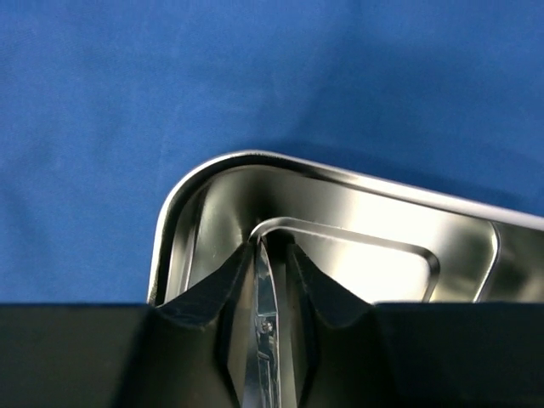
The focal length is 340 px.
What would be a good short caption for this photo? Gripper over a metal tray
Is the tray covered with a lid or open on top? The tray is open on top.
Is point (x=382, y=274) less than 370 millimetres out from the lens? Yep.
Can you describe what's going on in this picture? A shiny metal tray with rounded corners rests on a blue surface. Two dark gripper fingers reach in from the bottom edge, with a slim, shiny metal instrument between them.
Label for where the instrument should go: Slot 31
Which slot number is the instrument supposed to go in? The instrument should go in slot 31.
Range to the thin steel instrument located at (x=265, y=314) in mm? 152 millimetres.
